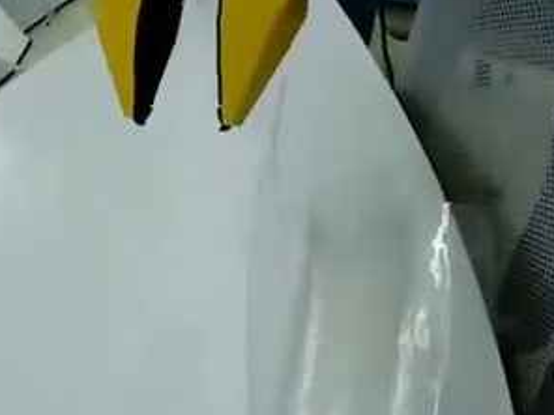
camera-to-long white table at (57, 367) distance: 28.6 cm
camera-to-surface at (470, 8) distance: 22.4 cm
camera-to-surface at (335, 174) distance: 29.7 cm
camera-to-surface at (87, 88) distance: 53.6 cm
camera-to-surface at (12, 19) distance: 360.5 cm
